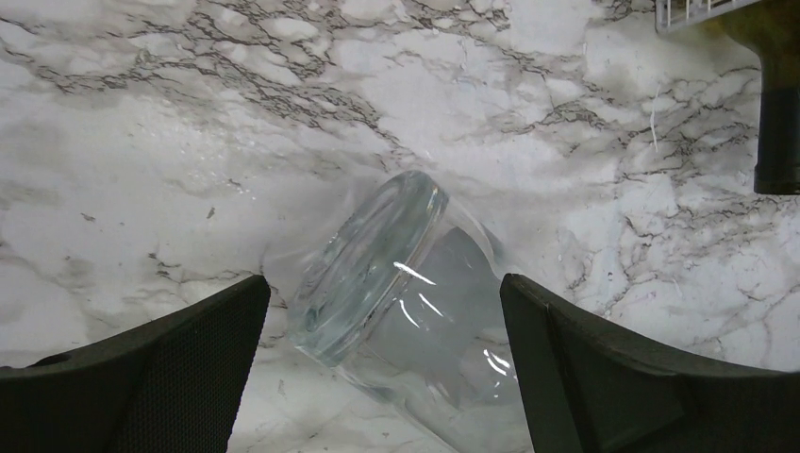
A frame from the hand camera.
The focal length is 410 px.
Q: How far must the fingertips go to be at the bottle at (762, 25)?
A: Roughly 9.4 in
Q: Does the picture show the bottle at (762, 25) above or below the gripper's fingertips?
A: Above
